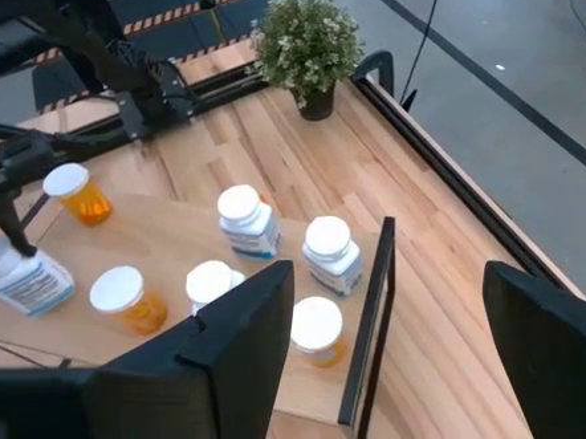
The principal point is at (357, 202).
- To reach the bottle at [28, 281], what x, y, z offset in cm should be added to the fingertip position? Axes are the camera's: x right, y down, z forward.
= (-31.6, 5.6, 29.2)
